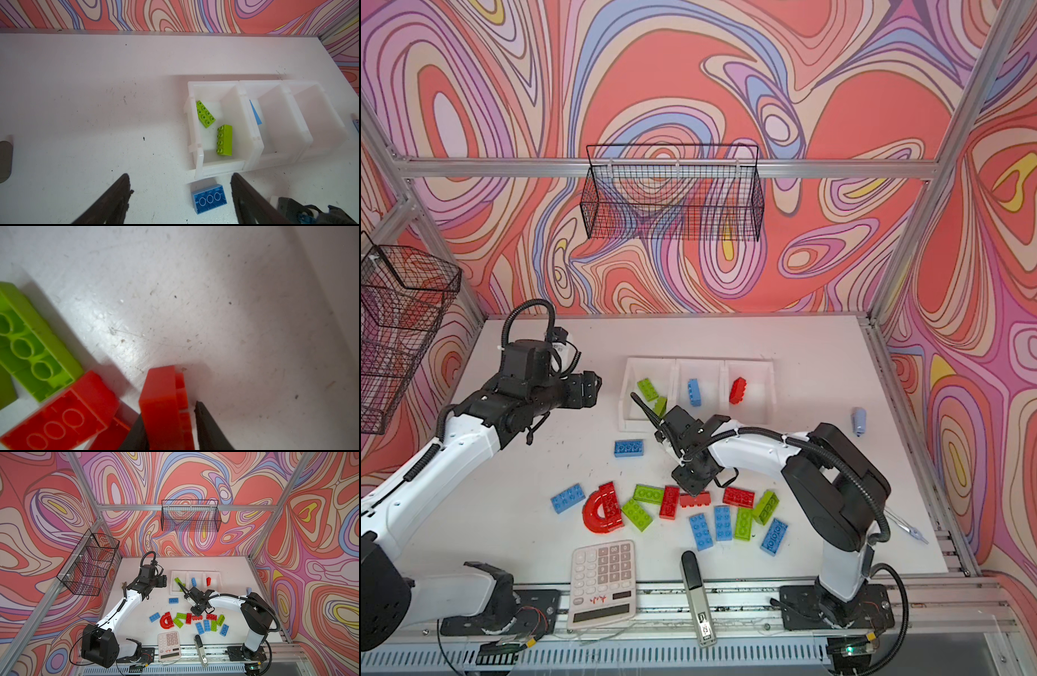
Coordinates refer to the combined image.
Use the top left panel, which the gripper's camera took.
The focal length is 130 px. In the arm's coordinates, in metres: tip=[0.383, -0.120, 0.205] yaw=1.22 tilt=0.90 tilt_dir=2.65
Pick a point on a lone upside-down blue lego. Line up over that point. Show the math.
Lone upside-down blue lego: pixel (210, 199)
Going straight down, the gripper lands at: (163, 174)
Gap right in the picture ≈ 0.093 m
Gap up in the picture ≈ -0.041 m
Picture right, in the arm's axes = (cos(yaw), sin(yaw)) = (cos(1.22), sin(1.22)) = (0.344, 0.939)
Picture up, in the arm's axes = (-sin(yaw), cos(yaw)) = (-0.939, 0.344)
Move = gap right × picture right + gap up × picture up = 0.093 × (0.344, 0.939) + (-0.041) × (-0.939, 0.344) = (0.070, 0.073) m
Target = tip + move = (0.383, -0.120) + (0.070, 0.073) = (0.453, -0.047) m
Distance to move = √(0.070² + 0.073²) = 0.101 m
Lined up before moving (within 0.02 m)? 0.101 ≥ 0.02, so no
